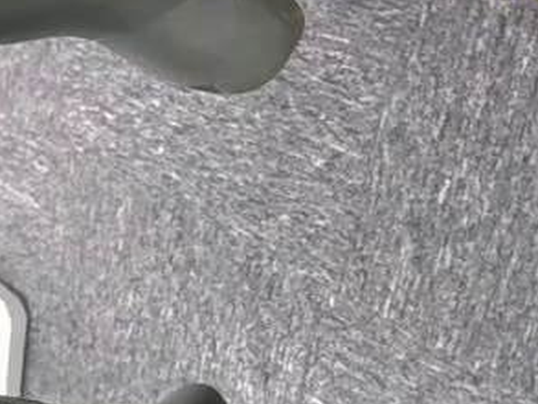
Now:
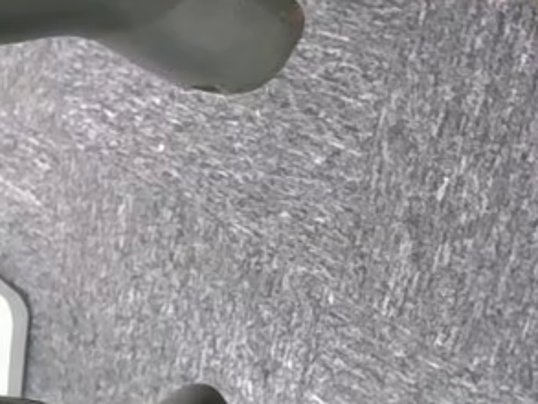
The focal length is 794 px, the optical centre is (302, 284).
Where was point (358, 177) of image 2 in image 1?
[359, 179]
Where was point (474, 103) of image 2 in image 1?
[475, 106]
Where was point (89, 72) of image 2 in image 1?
[88, 74]
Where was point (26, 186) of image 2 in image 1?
[25, 188]
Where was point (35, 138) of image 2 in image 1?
[34, 140]
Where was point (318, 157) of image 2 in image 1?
[318, 159]
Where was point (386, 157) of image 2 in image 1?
[387, 159]
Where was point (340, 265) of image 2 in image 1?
[341, 268]
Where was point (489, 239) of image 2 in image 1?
[490, 242]
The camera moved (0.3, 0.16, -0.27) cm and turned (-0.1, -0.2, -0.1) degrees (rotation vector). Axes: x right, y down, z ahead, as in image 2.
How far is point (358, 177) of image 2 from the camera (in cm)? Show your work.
In image 1: (359, 179)
Lens distortion: small
Corrected for the turn = (359, 179) rotated by (0.1, 0.2, 0.1) degrees = (362, 178)
Disparity in x = 362 - 358 = 4 px, too small to triangulate
Depth ≈ 77.2 cm
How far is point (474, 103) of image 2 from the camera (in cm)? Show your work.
In image 1: (475, 106)
Lens distortion: small
Corrected for the turn = (475, 106) rotated by (0.1, 0.2, 0.1) degrees = (478, 105)
Disparity in x = 478 - 474 = 4 px, too small to triangulate
Depth ≈ 68.0 cm
